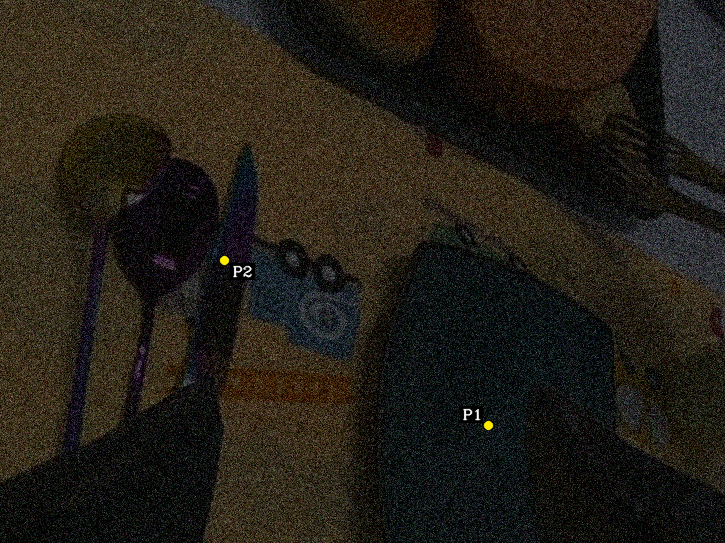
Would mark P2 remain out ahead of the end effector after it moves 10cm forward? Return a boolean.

True

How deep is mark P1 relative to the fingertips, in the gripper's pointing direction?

12.6cm

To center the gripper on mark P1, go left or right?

Right

